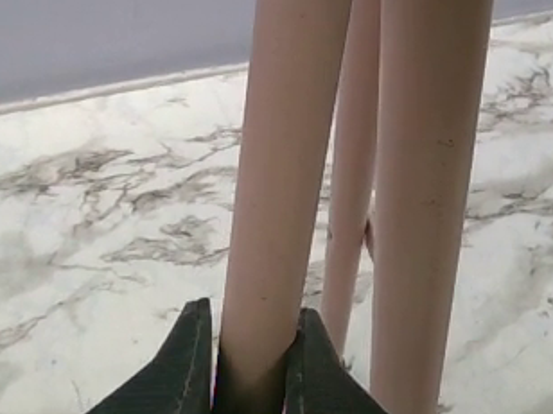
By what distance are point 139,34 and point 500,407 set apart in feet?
1.24

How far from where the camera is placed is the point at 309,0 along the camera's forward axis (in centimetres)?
9.3

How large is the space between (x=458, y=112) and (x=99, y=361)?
0.30 meters

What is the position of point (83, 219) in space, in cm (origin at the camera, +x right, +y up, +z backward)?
(-12.4, -0.8, -45.6)

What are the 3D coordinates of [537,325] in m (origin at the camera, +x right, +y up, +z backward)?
(0.153, -0.070, -0.407)

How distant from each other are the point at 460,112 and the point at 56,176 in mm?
399

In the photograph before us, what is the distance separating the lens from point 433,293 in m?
0.15

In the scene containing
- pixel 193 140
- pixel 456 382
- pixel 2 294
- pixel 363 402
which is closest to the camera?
pixel 363 402

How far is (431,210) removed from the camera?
0.14m

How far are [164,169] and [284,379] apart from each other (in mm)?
386

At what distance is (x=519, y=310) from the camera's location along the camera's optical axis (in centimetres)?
41.4

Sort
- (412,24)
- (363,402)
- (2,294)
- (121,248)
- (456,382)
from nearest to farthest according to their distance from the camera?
(363,402)
(412,24)
(456,382)
(2,294)
(121,248)

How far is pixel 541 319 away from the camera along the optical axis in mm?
410

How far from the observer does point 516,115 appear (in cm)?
55.3

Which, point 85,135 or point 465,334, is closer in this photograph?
point 465,334

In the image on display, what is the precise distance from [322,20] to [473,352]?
1.092ft

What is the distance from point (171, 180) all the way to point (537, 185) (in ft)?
0.84

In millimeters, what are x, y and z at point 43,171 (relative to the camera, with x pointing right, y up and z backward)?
(-160, 24, -487)

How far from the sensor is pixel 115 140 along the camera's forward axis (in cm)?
51.2

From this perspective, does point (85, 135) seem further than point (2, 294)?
Yes

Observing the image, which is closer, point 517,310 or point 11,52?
point 517,310

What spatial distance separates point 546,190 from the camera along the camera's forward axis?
0.49 meters

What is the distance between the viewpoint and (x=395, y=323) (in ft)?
0.52
